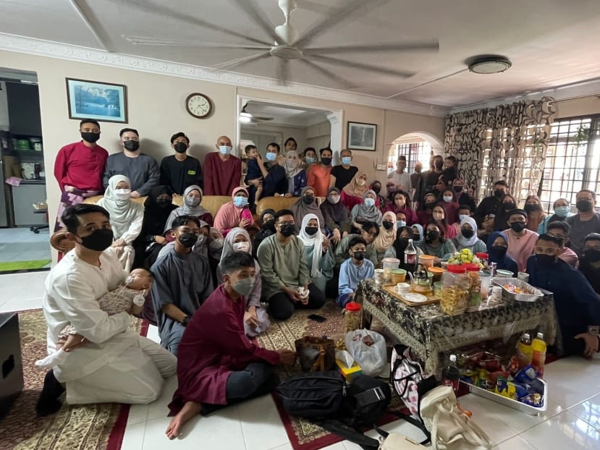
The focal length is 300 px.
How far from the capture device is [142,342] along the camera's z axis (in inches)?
77.8

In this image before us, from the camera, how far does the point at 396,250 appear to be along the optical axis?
146 inches

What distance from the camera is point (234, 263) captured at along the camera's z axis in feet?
5.72

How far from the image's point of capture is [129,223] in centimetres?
337

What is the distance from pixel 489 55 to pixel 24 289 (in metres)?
5.94

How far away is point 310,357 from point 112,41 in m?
4.04

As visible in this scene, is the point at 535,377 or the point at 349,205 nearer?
the point at 535,377

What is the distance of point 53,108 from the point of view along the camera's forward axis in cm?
382

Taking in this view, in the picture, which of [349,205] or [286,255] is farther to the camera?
[349,205]

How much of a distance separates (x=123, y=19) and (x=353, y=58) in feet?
8.26

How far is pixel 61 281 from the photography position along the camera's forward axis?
58.8 inches

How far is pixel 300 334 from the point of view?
2563 mm

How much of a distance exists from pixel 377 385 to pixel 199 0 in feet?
10.4

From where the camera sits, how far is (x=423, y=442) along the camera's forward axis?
4.91 feet

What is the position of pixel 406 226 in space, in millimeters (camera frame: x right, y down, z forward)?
(1331, 23, 3805)

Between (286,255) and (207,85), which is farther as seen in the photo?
(207,85)

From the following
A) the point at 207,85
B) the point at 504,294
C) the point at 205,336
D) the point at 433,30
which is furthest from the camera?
the point at 207,85

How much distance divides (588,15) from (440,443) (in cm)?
362

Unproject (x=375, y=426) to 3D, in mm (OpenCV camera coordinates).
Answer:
(395, 1048, 1582)

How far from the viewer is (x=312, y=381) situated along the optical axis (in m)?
1.71

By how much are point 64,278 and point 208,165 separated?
3.11m

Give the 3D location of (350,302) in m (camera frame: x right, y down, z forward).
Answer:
(0.37, 0.57, 2.24)

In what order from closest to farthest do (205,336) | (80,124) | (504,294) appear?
(205,336)
(504,294)
(80,124)
